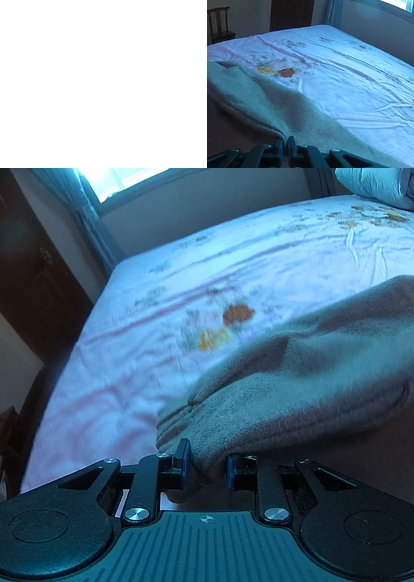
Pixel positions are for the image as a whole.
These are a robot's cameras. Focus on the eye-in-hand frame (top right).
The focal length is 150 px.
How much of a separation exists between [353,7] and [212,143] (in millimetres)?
1860

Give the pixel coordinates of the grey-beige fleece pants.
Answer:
(256,96)

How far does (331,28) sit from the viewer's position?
1369mm

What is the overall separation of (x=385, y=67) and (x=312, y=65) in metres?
0.451

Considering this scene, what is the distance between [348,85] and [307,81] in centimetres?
14.1

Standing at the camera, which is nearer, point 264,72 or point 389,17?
point 264,72

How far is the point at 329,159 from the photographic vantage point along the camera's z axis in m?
0.084

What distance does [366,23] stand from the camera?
155.2 cm

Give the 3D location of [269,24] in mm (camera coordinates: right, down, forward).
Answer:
(-703, -1108, 2498)

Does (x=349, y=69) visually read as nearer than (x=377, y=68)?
Yes

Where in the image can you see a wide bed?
[358, 80]

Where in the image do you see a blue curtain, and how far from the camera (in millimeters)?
[336, 1], 1533 millimeters

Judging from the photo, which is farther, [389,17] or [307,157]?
[389,17]

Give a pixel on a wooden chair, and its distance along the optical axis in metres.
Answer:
[221,23], 1.732 metres

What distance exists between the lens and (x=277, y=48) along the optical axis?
669 mm

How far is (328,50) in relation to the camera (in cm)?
78.4

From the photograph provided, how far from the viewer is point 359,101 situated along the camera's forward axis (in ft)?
1.408

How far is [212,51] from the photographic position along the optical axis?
1.817ft

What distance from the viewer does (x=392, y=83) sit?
1.954ft

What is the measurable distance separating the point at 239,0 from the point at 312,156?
244.3cm

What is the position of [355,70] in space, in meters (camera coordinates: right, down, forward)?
(0.192, -0.061, 0.610)
